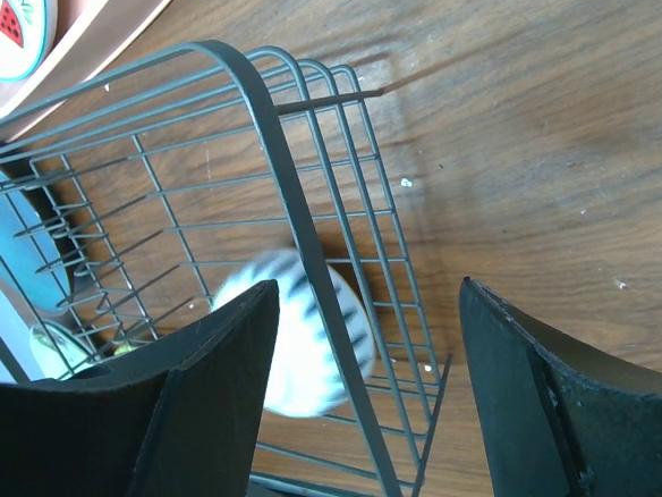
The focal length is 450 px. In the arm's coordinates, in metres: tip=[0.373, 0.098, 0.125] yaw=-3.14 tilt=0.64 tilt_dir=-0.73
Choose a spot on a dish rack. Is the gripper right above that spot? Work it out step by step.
Dish rack: at (152, 167)
Going straight down, the gripper lands at: (470, 183)
Offset right in the image ~ -0.261 m
Offset up in the image ~ -0.032 m, after correcting for the viewing angle (in raw pixels, the point is above the landing spot)
Image right, in the arm's axes = (cos(yaw), sin(yaw)) = (cos(-3.14), sin(-3.14)) = (-1.000, -0.002)
Image up, in the arm's axes = (-sin(yaw), cos(yaw)) = (0.002, -1.000)
Move = offset right * image right + offset up * image up = -0.261 * (-1.000, -0.002) + (-0.032) * (0.002, -1.000) = (0.261, 0.033) m
Target = tip + move = (0.373, 0.098) + (0.261, 0.033) = (0.634, 0.131) m
Distance to move = sqrt(0.261**2 + 0.033**2) = 0.263 m
Lined up (within 0.02 m)? 0.263 >= 0.02, so no
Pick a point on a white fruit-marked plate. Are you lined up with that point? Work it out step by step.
White fruit-marked plate: at (28, 6)
Going straight down, the gripper lands at: (470, 183)
Offset right in the image ~ -0.304 m
Offset up in the image ~ 0.085 m
Image right, in the arm's axes = (cos(yaw), sin(yaw)) = (cos(-3.14), sin(-3.14)) = (-1.000, -0.002)
Image up, in the arm's axes = (-sin(yaw), cos(yaw)) = (0.002, -1.000)
Move = offset right * image right + offset up * image up = -0.304 * (-1.000, -0.002) + 0.085 * (0.002, -1.000) = (0.304, -0.084) m
Target = tip + move = (0.373, 0.098) + (0.304, -0.084) = (0.677, 0.014) m
Distance to move = sqrt(0.304**2 + (-0.084)**2) = 0.315 m
Lined up (within 0.02 m)? 0.315 >= 0.02, so no
